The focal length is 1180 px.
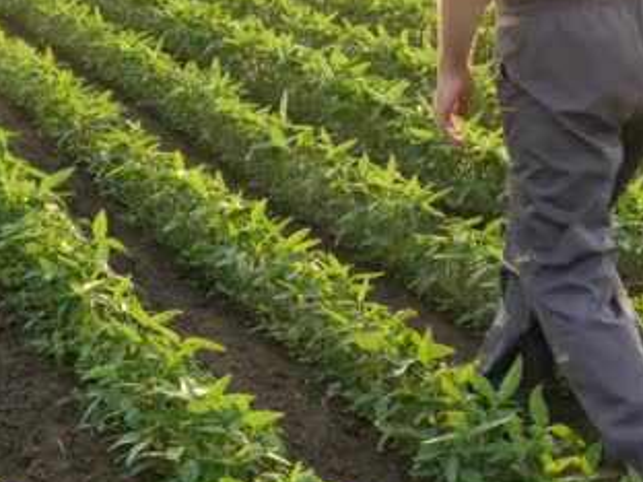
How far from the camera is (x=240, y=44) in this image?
749 centimetres

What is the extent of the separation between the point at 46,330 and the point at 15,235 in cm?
41

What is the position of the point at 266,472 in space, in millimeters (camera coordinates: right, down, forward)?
(-152, 648, 3274)

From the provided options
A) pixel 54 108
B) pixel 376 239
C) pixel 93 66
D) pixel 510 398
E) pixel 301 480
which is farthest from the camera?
pixel 93 66

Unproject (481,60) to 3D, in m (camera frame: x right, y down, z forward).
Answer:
(1.07, -1.21, 7.99)

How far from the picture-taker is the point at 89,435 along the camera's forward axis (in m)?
3.86

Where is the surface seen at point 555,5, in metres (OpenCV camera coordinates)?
(0.59, -0.60, 3.03)

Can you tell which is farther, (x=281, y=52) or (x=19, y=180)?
(x=281, y=52)

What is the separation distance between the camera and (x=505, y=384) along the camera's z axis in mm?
3336

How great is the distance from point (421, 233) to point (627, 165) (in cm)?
153

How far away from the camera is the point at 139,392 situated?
11.9 ft

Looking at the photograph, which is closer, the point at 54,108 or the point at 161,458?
the point at 161,458

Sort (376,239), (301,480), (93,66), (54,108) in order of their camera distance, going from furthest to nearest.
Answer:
(93,66)
(54,108)
(376,239)
(301,480)

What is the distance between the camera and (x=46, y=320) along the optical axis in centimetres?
447

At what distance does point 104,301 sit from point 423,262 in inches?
52.4

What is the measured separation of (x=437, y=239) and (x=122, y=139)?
191cm

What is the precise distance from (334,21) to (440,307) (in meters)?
5.03

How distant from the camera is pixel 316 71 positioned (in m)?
6.78

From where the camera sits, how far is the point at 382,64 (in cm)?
734

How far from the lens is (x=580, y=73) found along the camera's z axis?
3.04m

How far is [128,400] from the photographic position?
11.7 ft

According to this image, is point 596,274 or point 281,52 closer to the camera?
point 596,274

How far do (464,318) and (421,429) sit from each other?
0.95 meters
